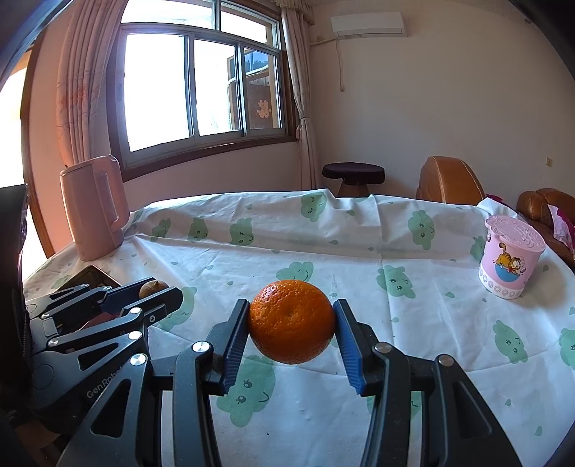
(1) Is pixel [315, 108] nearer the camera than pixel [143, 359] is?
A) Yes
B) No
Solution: B
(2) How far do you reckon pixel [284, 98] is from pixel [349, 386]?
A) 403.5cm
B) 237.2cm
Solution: B
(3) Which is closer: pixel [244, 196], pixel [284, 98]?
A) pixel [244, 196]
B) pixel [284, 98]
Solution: A
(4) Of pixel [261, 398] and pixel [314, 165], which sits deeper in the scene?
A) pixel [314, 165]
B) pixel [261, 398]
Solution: A
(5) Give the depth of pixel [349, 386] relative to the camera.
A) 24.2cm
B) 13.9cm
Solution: B
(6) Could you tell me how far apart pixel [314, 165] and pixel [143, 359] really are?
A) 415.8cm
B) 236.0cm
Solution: B
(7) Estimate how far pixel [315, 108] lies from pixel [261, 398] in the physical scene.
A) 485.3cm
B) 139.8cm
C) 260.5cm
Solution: C
